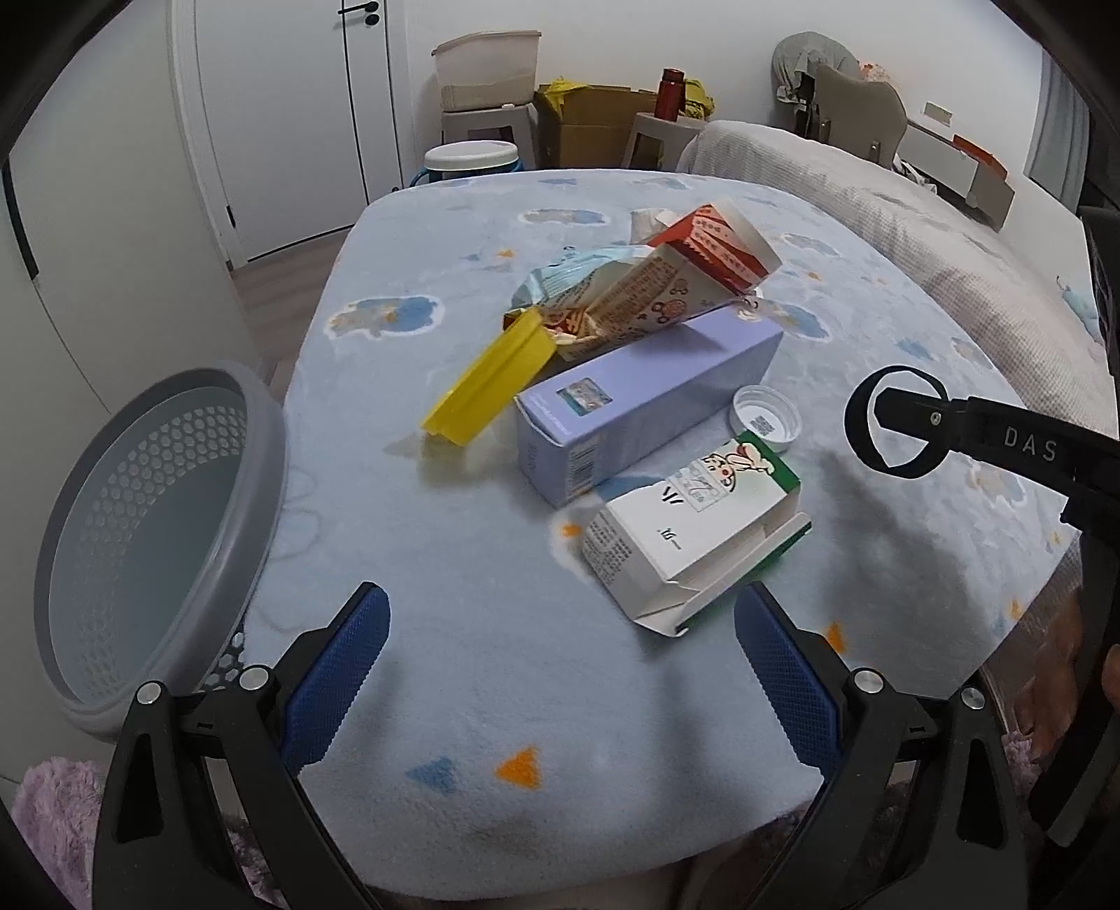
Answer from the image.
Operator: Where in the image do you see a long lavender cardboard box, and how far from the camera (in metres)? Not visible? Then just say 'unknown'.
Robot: column 651, row 400, 0.165 m
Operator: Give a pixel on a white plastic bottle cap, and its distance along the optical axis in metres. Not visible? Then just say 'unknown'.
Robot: column 765, row 417, 0.220 m
